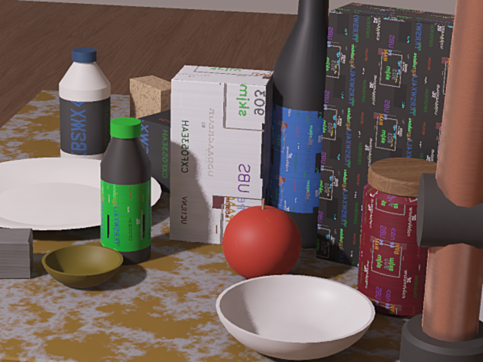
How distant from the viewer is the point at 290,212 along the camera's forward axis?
4.066 ft

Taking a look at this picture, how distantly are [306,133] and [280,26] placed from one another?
433.3cm

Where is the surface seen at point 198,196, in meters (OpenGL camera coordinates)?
(-0.044, -0.016, -1.239)

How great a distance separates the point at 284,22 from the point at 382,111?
14.763ft

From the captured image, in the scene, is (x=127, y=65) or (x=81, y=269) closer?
(x=81, y=269)

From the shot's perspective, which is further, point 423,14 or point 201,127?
point 201,127

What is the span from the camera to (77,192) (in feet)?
4.53

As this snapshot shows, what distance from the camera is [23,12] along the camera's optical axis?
5628 millimetres

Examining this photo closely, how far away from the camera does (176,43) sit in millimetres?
5086

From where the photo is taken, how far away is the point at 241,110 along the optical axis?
1202 millimetres

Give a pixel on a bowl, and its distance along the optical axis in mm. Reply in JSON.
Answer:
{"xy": [82, 265], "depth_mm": 1175}

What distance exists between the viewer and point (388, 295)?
3.559ft

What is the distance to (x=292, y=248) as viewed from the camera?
3.738ft

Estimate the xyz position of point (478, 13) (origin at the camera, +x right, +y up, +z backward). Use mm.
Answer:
(169, 120, -847)

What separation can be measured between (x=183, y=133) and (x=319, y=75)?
15.2cm

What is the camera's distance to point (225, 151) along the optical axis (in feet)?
4.00

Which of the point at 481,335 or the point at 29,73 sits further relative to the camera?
the point at 29,73

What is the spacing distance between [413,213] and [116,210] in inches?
11.84
